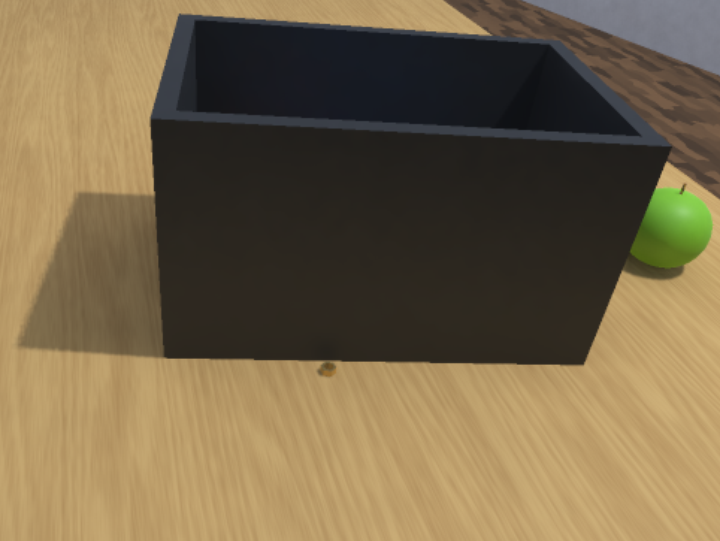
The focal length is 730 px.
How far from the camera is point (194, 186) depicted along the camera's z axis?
1.381ft

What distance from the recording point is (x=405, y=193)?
44.0 centimetres

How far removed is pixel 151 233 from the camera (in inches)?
24.29

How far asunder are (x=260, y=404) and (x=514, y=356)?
0.186 m

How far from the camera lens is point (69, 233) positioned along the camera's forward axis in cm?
60.2

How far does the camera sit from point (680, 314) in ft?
1.997

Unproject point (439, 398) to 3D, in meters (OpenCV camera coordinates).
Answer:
(0.054, 0.086, 0.489)

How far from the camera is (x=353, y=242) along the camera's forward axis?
455 mm

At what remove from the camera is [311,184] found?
0.430 metres

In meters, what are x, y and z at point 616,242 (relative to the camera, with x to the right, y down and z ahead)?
(0.163, -0.017, 0.479)

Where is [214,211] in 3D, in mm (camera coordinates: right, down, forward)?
(-86, -35, 431)

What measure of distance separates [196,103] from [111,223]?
0.129 m

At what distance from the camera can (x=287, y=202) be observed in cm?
43.4

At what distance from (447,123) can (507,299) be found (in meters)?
0.193

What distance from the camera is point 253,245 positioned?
1.469 feet

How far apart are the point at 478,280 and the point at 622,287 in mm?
208
